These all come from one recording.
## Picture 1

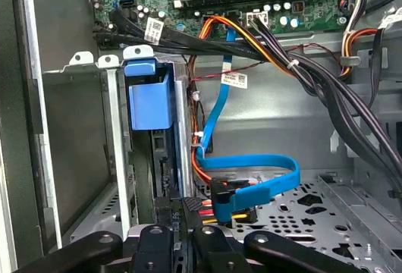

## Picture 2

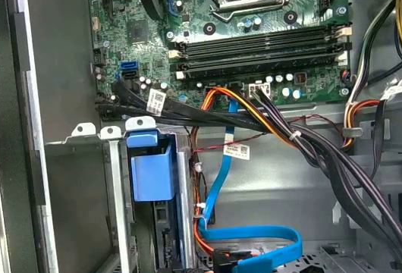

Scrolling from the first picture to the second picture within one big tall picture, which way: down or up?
up
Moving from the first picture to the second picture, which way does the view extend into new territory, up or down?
up
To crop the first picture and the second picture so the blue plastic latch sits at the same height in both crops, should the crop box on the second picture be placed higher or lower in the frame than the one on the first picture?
lower
